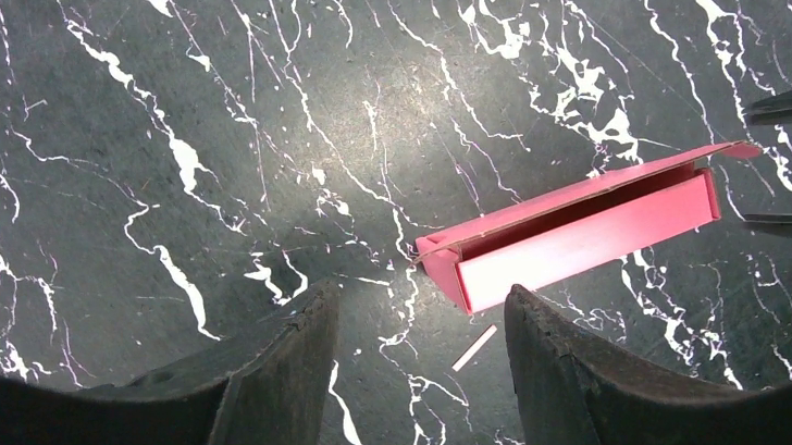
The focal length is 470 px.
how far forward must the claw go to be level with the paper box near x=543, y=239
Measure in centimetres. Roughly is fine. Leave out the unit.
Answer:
4
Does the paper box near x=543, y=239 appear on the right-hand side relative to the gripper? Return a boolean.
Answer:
True
